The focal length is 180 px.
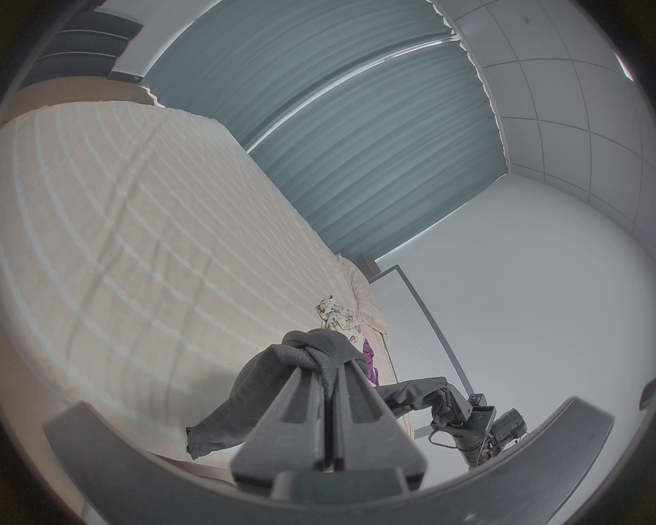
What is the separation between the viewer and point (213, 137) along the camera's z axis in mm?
763

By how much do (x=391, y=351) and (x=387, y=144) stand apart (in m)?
1.80

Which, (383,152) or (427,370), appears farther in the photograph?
(383,152)

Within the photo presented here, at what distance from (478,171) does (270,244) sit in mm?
2414

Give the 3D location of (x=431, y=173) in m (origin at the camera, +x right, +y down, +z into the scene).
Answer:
(1.104, -0.937, 1.586)

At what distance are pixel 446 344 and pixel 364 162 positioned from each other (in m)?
1.65

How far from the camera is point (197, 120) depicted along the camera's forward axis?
2.235 ft

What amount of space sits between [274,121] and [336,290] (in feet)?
4.86

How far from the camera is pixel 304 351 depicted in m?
0.09

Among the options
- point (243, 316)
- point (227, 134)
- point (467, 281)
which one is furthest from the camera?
point (467, 281)

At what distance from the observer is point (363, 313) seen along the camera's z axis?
3.939 feet

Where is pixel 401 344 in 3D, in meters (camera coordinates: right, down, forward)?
(0.571, 0.628, 1.226)

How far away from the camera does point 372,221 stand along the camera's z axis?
1.87 metres

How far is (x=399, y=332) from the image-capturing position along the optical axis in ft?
4.28

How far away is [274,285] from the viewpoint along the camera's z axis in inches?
23.57

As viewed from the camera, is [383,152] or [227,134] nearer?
[227,134]

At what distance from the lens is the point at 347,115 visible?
1.26m

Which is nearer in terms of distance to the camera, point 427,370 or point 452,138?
point 427,370

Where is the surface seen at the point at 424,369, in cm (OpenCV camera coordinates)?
(66.2, 73.0, 99.2)

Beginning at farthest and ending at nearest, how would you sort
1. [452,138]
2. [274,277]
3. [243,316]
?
[452,138]
[274,277]
[243,316]

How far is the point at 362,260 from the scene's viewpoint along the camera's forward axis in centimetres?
210.4

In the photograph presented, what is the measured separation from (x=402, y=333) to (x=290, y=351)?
4.731 feet

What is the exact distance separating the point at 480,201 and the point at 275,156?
229.7 centimetres
